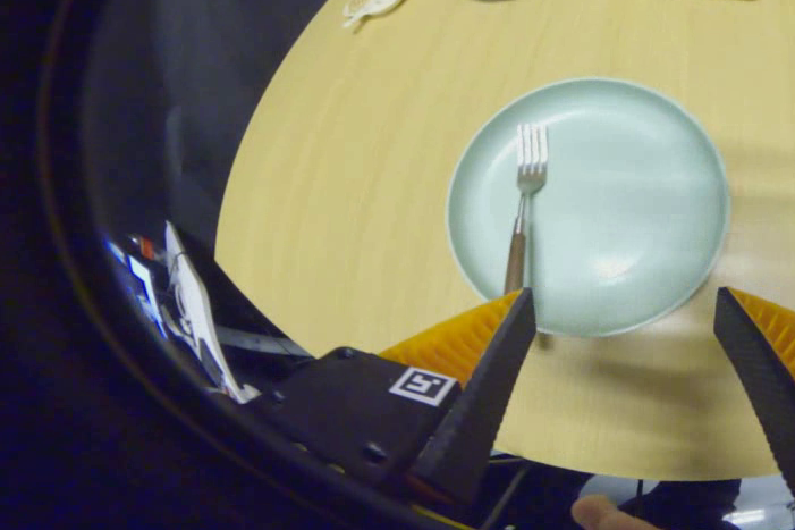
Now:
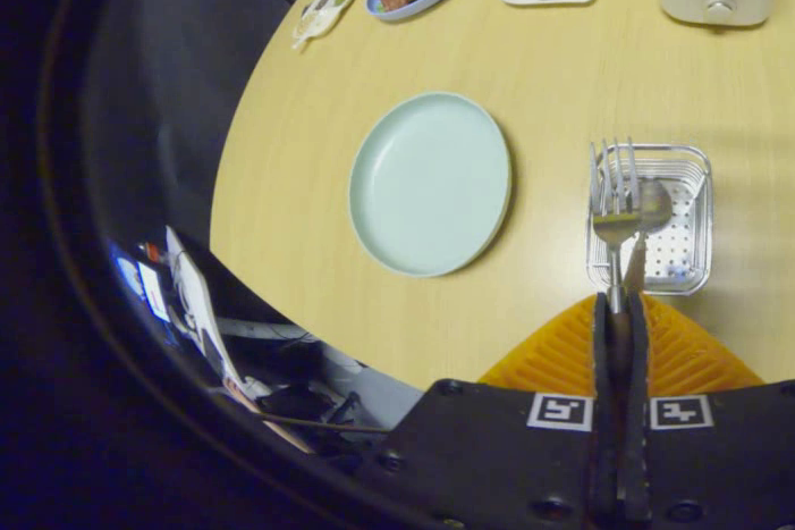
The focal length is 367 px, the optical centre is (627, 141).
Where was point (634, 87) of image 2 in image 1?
out of view
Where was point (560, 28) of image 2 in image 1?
[730, 20]
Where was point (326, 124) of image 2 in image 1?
[391, 116]
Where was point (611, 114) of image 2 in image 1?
out of view
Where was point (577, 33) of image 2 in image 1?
[753, 27]
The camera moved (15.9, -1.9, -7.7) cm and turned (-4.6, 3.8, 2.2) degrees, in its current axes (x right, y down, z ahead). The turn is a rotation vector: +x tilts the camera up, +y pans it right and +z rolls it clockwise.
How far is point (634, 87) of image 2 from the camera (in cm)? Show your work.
In image 1: out of view, so can't triangulate
Depth ≈ 37.5 cm
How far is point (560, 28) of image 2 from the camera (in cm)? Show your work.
In image 1: (730, 20)
Lens distortion: too large to triangulate
Depth ≈ 42.1 cm
